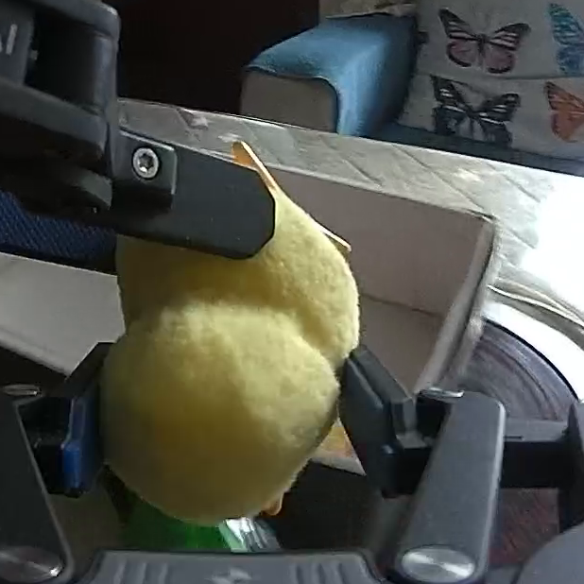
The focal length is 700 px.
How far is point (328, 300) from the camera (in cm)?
13.2
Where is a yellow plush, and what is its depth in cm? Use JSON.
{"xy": [217, 390], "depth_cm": 11.3}
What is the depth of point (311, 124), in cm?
134.6
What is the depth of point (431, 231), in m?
0.363
